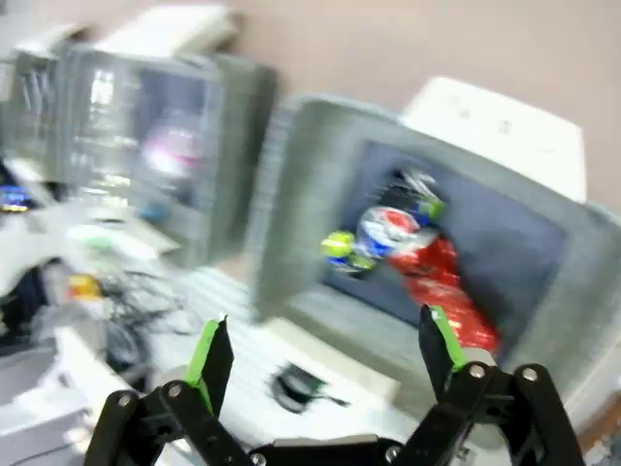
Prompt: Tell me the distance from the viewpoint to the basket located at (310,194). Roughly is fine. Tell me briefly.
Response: Roughly 34 centimeters.

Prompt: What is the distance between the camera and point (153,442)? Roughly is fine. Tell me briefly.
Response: Roughly 9 centimeters.

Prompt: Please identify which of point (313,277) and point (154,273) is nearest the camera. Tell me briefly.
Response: Point (313,277), it seems.

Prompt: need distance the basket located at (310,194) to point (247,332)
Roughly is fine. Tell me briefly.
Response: About 42 centimeters.

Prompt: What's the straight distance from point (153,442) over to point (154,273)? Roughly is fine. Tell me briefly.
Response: Close to 70 centimeters.

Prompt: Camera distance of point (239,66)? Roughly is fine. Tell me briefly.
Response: Close to 30 centimeters.

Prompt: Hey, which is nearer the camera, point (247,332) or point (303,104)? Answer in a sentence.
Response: Point (303,104) is closer to the camera.

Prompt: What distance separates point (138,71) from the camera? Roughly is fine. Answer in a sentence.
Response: I'd estimate 42 centimeters.

